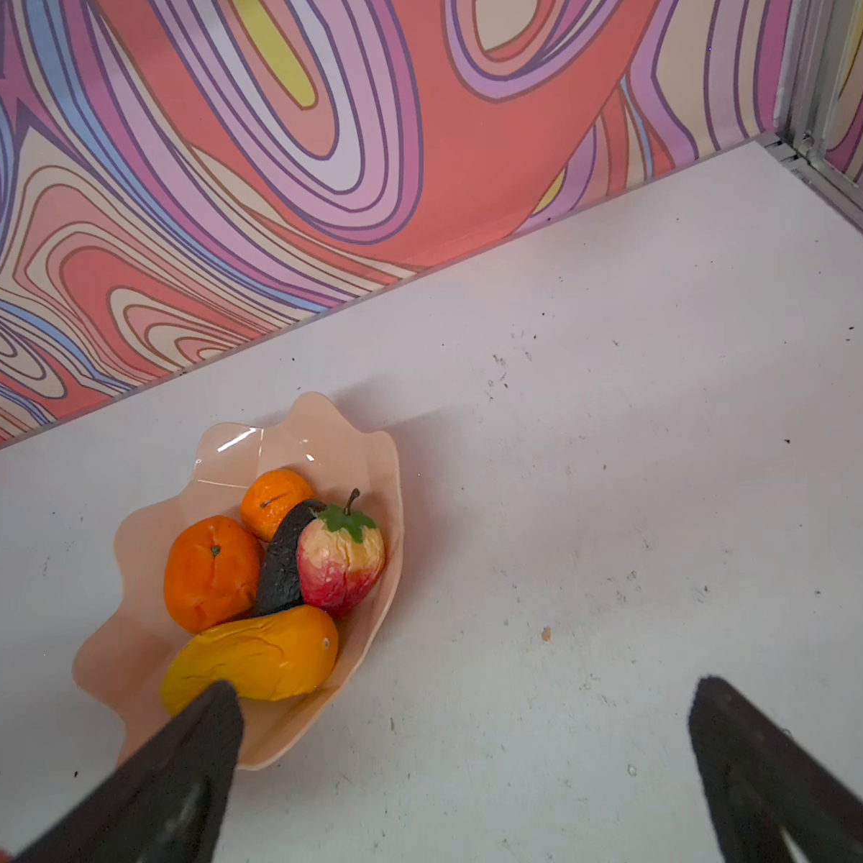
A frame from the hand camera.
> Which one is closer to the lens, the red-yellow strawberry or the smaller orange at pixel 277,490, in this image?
The red-yellow strawberry, I think.
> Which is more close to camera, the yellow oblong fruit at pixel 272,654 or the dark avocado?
It looks like the yellow oblong fruit is nearer.
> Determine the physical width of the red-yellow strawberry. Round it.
Around 5 centimetres across.
